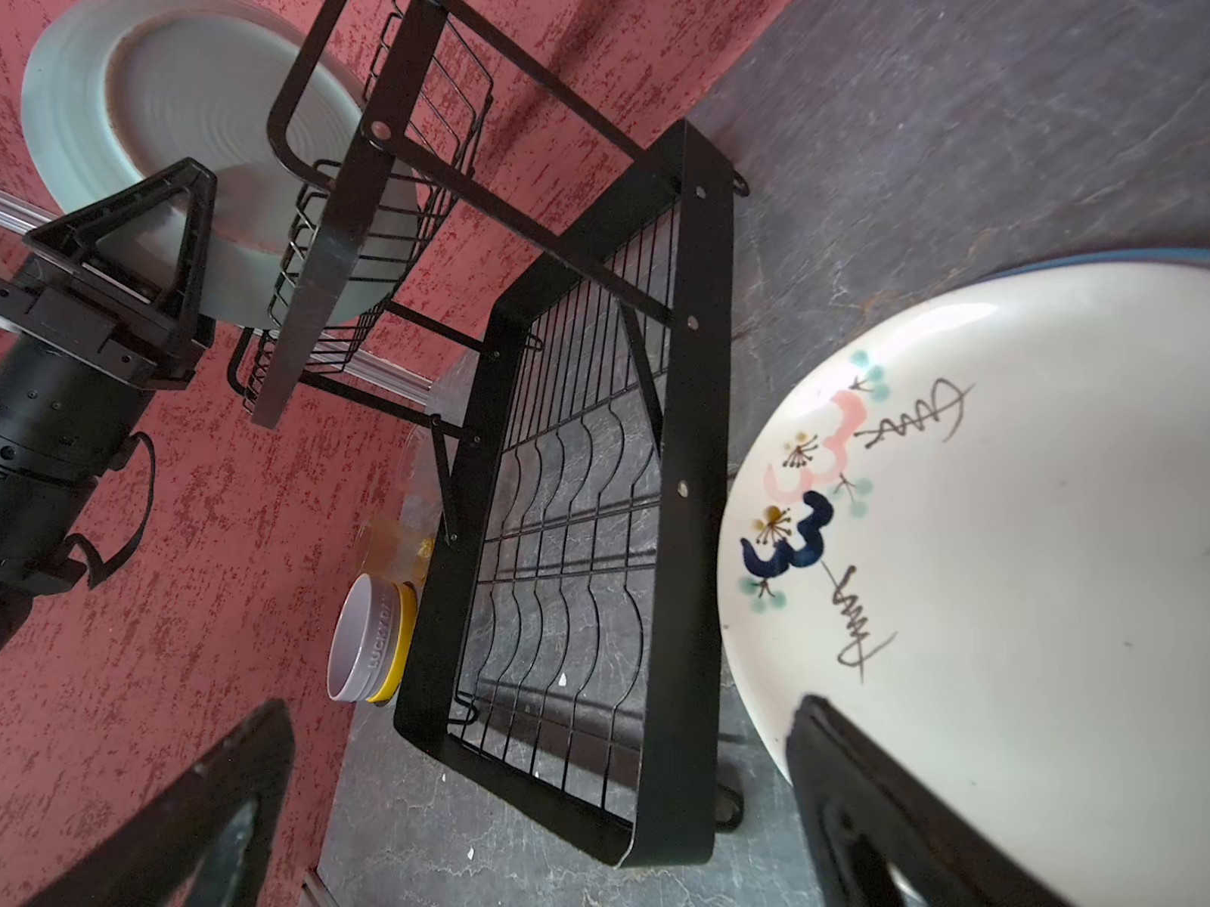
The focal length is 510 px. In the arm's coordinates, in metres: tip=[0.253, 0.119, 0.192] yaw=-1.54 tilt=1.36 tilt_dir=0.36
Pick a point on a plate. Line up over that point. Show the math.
Plate: at (993, 552)
Going straight down, the gripper lands at: (954, 801)
Offset right in the picture ≈ 0.045 m
Offset up in the picture ≈ 0.064 m
Picture right, in the arm's axes = (cos(yaw), sin(yaw)) = (cos(-1.54), sin(-1.54)) = (0.031, -1.000)
Picture up, in the arm's axes = (-sin(yaw), cos(yaw)) = (1.000, 0.031)
Move = offset right * picture right + offset up * picture up = 0.045 * (0.031, -1.000) + 0.064 * (1.000, 0.031) = (0.065, -0.043) m
Goal = tip + move = (0.253, 0.119) + (0.065, -0.043) = (0.318, 0.076) m
Length of the move = sqrt(0.065^2 + (-0.043)^2) = 0.078 m
Lined up to begin with (within 0.02 m)? 0.078 >= 0.02, so no
